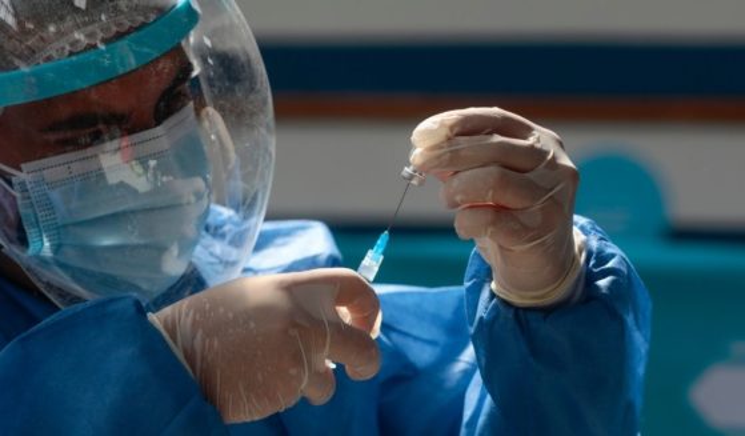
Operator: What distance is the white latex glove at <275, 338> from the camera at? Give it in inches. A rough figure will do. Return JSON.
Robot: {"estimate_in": 42}
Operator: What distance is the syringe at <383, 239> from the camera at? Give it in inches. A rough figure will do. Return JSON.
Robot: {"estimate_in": 48}
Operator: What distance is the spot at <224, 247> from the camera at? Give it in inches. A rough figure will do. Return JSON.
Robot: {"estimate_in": 50}
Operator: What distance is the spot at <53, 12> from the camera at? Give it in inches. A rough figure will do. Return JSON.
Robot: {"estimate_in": 45}
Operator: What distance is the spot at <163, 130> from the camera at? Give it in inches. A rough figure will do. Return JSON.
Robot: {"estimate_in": 47}
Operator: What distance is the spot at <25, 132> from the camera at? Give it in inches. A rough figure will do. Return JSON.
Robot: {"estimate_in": 45}
